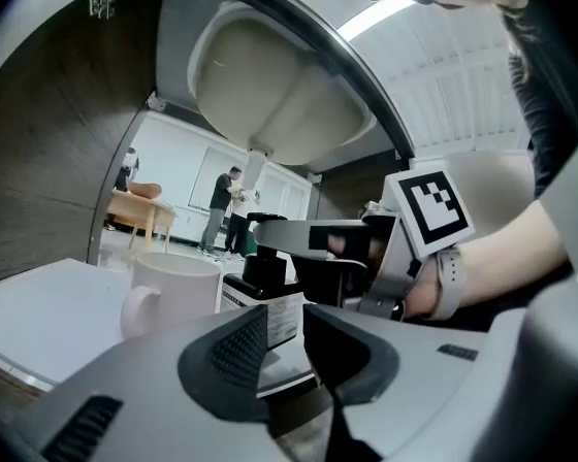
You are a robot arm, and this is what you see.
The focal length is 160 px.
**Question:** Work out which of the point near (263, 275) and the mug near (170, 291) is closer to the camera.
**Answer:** the mug

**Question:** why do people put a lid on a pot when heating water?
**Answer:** The lid traps heat and steam, so the water boils faster.

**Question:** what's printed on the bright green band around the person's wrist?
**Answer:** The band is pale, not bright green.

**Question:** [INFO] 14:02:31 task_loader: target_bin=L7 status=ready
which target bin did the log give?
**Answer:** The target bin in the log is L7.

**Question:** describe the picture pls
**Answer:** A wide-angle view from a gripper shows a tabletop with a mug and a black labelled object, a person's arm at the right, and two people standing in the room behind.

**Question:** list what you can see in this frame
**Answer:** A mug, a black object with a white label, a gripper with a square marker, an arm wearing a watch, a wooden table, and people in the background.

